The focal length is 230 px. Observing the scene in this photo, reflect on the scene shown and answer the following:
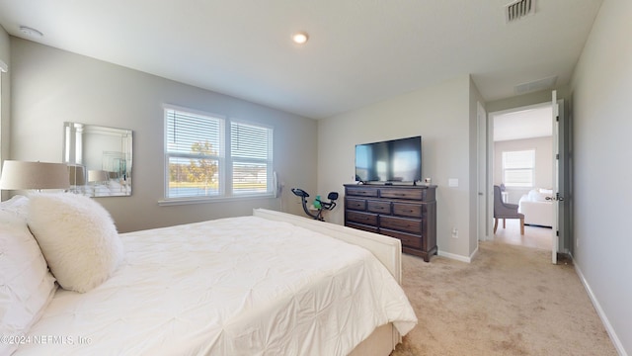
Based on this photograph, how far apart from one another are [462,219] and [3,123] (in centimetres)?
530

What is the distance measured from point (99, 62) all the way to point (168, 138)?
3.58ft

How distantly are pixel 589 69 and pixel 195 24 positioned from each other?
3853 mm

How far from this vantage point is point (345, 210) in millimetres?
4082

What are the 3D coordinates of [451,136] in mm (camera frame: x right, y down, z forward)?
(1958, -591, 3271)

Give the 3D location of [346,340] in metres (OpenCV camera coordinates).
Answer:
(0.15, 0.79, 1.10)

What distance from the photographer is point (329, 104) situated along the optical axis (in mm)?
4273

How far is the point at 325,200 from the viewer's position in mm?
5148

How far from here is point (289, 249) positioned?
1514 mm

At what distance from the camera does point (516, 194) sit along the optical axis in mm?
7500

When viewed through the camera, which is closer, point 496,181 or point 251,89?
point 251,89

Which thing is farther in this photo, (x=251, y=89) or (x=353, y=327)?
(x=251, y=89)

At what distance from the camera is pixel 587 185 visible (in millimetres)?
2359

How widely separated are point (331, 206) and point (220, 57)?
317 cm

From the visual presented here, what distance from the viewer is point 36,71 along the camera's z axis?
239 centimetres

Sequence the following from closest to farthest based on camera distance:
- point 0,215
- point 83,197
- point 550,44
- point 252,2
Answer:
point 0,215 → point 83,197 → point 252,2 → point 550,44

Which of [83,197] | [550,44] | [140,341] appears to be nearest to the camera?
[140,341]

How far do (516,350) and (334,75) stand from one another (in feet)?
10.6

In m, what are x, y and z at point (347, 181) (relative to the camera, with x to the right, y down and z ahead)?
(0.64, 0.07, 4.68)

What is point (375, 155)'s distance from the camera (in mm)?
3926

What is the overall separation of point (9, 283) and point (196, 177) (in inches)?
118

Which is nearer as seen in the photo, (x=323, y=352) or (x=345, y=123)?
(x=323, y=352)

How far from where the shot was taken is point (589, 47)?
7.33 ft
